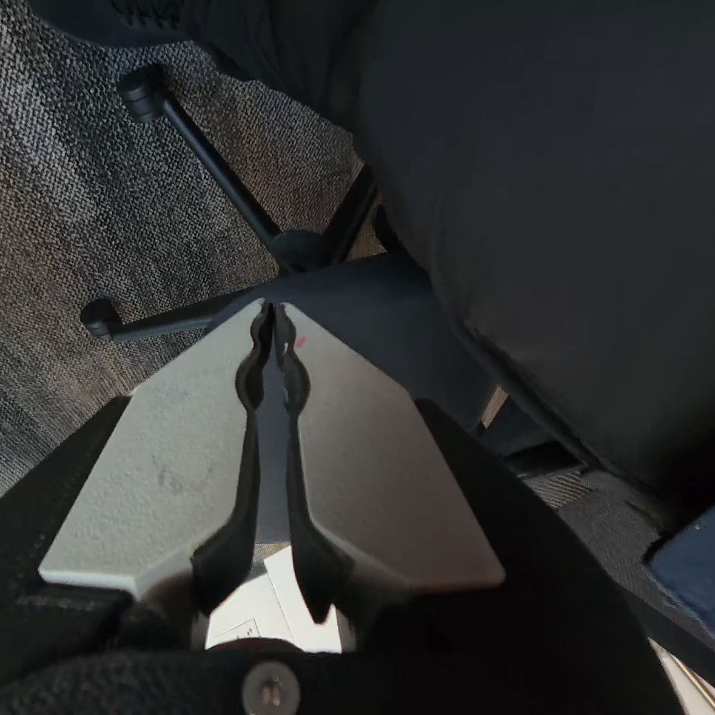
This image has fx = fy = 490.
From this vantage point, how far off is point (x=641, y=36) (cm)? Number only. 16.8
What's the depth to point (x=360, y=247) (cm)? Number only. 107.3
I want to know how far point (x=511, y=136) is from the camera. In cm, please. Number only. 20.1
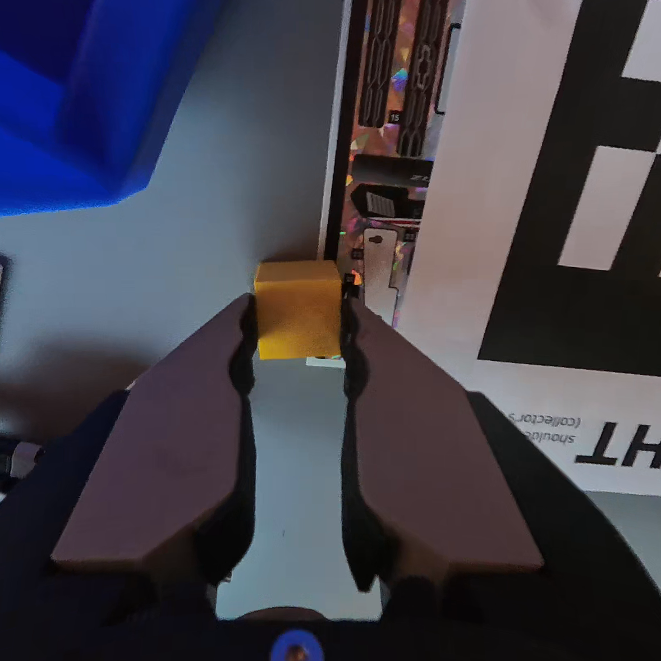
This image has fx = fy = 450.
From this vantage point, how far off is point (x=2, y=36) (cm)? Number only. 12.0
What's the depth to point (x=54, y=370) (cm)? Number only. 15.8
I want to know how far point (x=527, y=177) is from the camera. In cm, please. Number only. 15.1
